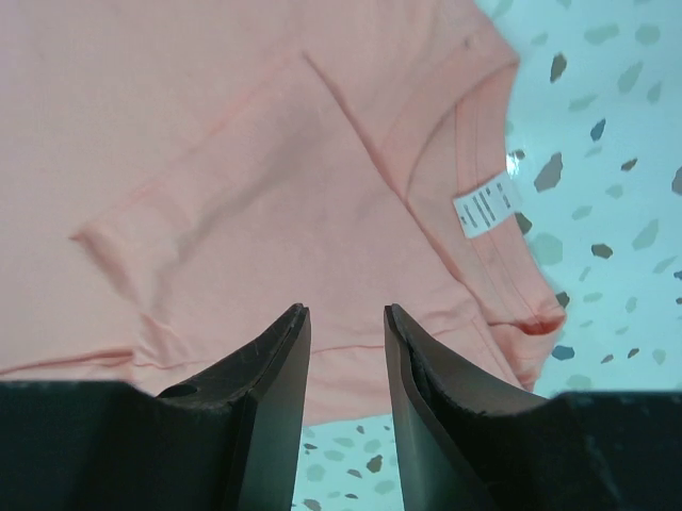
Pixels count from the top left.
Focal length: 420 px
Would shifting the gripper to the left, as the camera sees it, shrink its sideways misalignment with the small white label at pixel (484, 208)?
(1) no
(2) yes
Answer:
1
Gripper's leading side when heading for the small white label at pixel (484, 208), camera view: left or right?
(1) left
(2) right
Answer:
2
